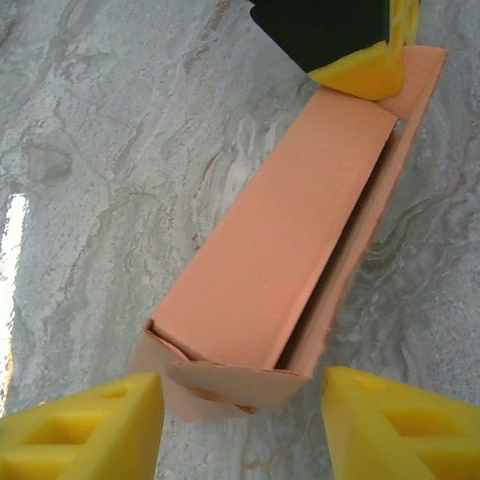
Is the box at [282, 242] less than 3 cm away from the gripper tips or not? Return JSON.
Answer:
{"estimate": false}
